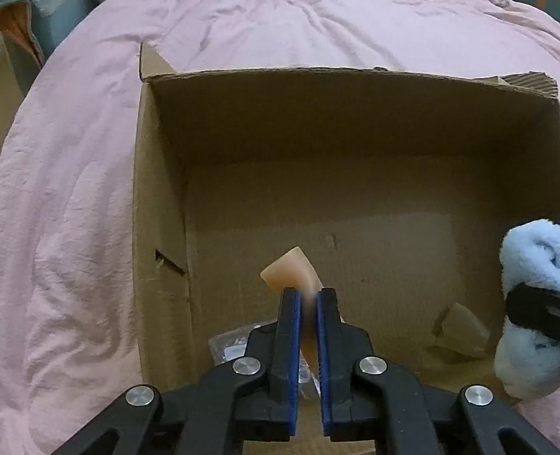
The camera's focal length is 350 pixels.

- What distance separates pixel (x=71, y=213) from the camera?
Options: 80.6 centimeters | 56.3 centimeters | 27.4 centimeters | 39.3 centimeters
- 27.4 centimeters
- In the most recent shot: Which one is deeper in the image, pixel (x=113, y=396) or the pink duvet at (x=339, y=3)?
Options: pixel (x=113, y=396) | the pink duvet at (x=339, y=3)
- the pink duvet at (x=339, y=3)
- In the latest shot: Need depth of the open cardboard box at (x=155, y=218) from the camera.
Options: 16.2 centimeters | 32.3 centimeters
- 16.2 centimeters
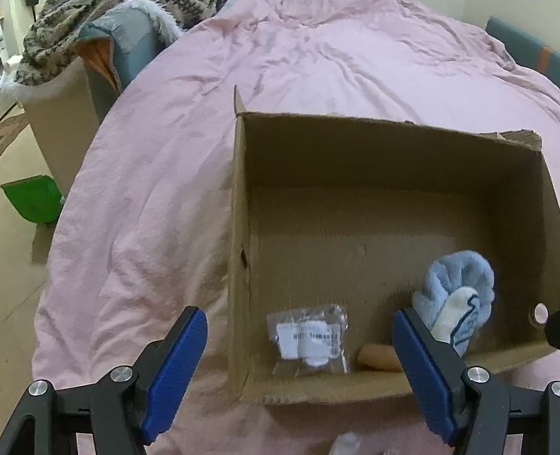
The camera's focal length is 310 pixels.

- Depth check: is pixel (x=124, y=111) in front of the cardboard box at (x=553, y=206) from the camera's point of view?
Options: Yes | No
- No
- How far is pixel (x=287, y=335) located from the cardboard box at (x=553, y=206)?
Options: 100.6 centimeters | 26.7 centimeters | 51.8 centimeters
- 26.7 centimeters
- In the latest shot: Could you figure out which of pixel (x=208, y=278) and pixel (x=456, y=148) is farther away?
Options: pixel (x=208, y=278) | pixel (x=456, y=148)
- pixel (x=208, y=278)
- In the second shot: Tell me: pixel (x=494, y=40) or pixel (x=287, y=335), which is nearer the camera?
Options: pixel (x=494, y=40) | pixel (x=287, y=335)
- pixel (x=287, y=335)
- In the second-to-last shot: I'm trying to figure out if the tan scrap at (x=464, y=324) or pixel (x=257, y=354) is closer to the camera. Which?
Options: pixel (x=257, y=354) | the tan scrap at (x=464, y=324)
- pixel (x=257, y=354)
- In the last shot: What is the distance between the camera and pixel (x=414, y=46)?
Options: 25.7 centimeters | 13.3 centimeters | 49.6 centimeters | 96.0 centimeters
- 96.0 centimeters
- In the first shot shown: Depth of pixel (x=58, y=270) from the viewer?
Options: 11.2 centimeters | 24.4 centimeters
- 24.4 centimeters
